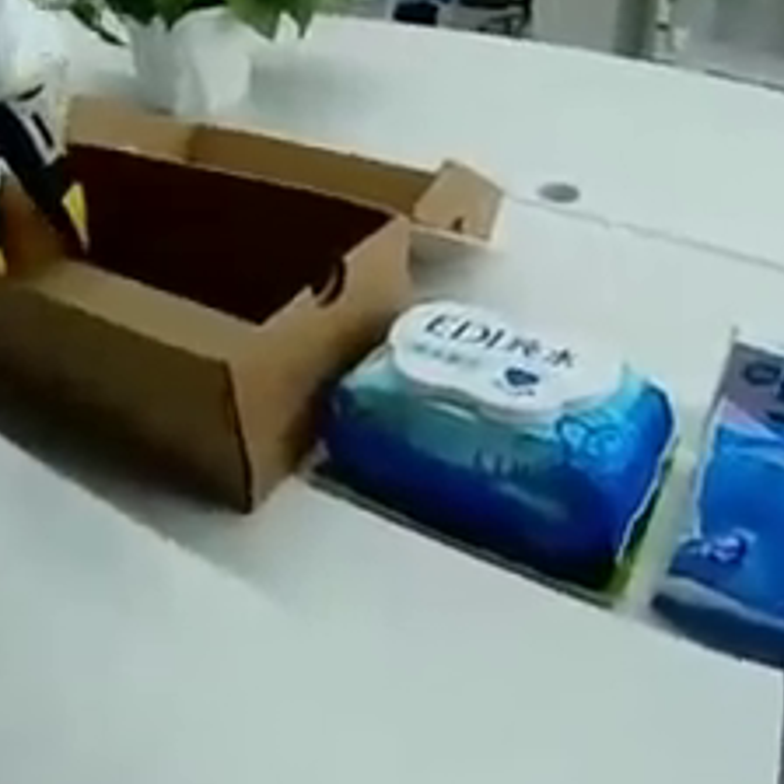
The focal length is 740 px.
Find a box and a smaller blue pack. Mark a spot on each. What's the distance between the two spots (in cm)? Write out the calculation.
Box: pixel (246, 271), depth ≈ 46.6 cm
Smaller blue pack: pixel (502, 435), depth ≈ 29.7 cm
Offset in the image plane ≈ 15.4 cm
Depth offset = 46.6 - 29.7 = 16.9 cm
Total distance = √(offset in the image plane² + depth offset²) = √(15.4² + 16.9²) = 22.9 cm
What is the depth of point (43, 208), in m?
0.428
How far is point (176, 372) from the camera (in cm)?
30.4
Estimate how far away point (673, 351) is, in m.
0.439
